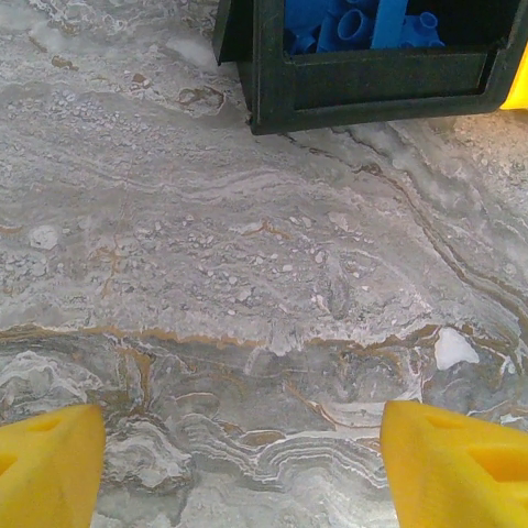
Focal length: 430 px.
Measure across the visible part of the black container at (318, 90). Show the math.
Real size ≈ 12.1 cm
Edges: (239, 67), (517, 67)
Size in the image = 517 - 239 = 278 px
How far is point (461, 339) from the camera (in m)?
0.192
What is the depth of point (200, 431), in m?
0.161
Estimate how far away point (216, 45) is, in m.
0.201
